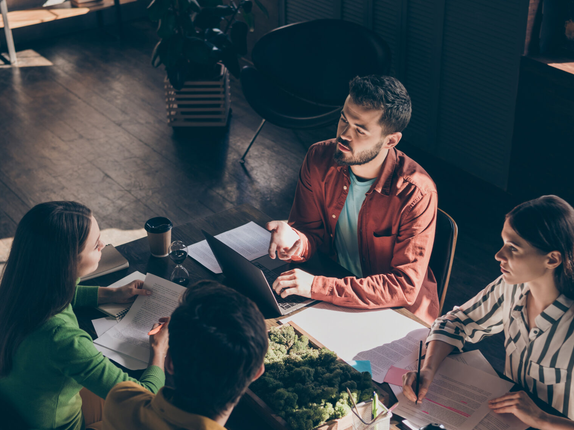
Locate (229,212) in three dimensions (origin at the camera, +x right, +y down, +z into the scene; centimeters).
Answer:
(-22, -1, 293)

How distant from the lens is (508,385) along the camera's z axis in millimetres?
2058

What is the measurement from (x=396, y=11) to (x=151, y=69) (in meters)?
2.53

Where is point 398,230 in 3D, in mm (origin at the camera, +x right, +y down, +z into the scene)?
(397, 55, 2683)

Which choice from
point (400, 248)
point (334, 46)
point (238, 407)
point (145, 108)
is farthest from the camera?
point (145, 108)

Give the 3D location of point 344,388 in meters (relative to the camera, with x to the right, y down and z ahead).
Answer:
(0.15, 0.45, 1.92)

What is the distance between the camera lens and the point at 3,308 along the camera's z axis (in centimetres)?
197

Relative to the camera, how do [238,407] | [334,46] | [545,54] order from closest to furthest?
[238,407] → [545,54] → [334,46]

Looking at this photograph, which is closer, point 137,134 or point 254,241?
point 254,241

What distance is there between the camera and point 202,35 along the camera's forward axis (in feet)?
17.5

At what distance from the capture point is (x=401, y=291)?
2477 mm

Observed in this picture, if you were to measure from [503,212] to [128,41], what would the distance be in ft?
13.9

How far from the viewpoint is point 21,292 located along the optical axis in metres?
1.95

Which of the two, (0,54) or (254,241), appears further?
(0,54)

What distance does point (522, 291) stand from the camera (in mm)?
2193

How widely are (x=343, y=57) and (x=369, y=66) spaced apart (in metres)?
0.24

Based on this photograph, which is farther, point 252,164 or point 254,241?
point 252,164

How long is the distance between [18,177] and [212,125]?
4.72 feet

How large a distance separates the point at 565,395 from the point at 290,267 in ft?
3.18

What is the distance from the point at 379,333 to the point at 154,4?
3553mm

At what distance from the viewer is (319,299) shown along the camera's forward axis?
2400 millimetres

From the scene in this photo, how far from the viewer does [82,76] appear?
661 centimetres

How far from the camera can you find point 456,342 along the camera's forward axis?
2191mm
